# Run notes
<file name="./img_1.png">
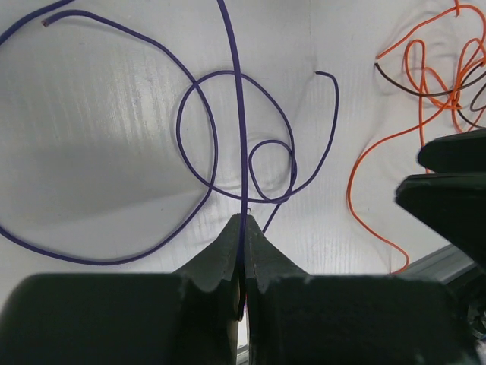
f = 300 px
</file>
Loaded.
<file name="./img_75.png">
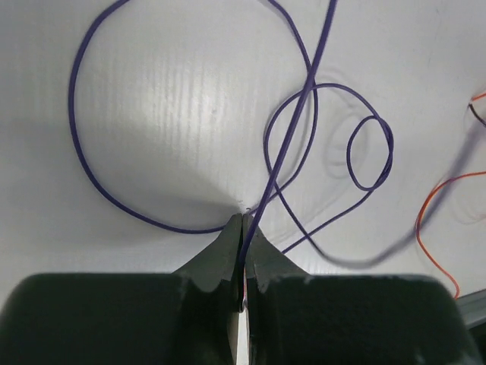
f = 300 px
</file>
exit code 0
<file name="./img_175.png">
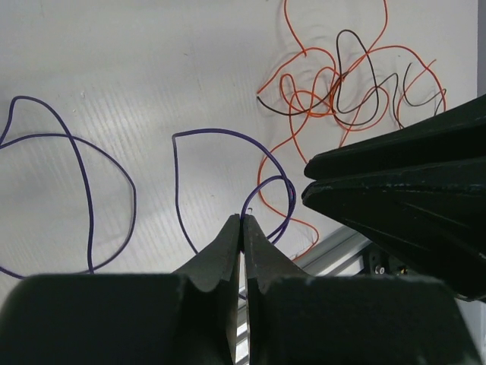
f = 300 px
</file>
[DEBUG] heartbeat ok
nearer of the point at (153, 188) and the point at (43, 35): The point at (43, 35).
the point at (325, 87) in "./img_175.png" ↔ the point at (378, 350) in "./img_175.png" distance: 33 cm.
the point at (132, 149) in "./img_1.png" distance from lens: 14 cm.
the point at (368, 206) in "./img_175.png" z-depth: 12 cm.
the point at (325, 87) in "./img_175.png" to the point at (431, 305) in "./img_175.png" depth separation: 29 cm.
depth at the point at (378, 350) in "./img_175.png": 3 cm.
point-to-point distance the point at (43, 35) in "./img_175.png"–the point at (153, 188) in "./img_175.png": 12 cm.
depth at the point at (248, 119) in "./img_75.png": 14 cm.
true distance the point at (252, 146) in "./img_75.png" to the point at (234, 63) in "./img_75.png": 4 cm.
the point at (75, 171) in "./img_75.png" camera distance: 12 cm.
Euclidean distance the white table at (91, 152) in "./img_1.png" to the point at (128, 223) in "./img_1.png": 4 cm.
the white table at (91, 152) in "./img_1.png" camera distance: 13 cm.
